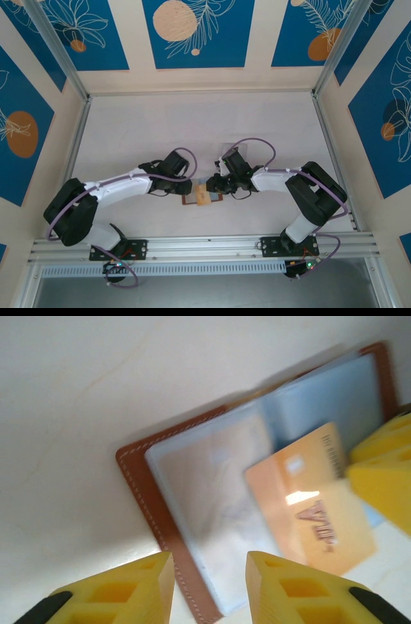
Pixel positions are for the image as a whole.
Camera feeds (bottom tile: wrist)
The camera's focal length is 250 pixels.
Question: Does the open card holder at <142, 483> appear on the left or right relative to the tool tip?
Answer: Left.

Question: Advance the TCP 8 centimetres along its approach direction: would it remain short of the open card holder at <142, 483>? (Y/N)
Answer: N

